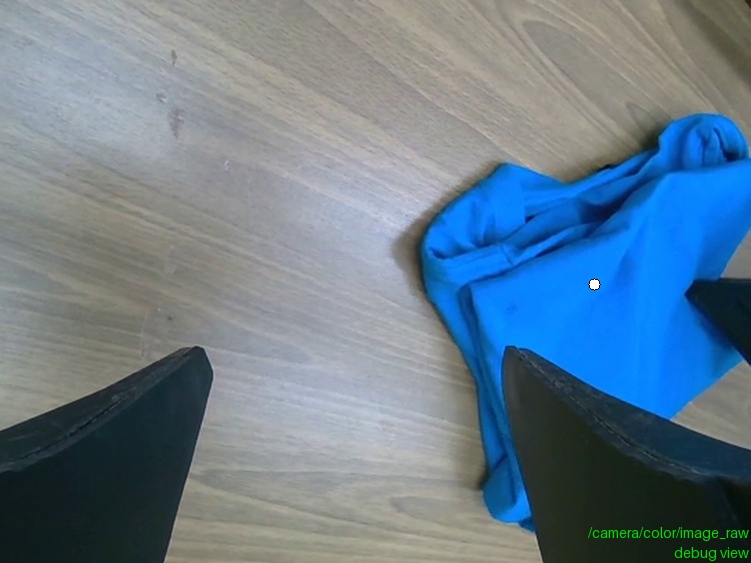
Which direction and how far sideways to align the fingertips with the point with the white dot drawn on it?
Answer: 136 mm right
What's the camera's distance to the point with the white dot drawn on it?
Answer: 322 mm
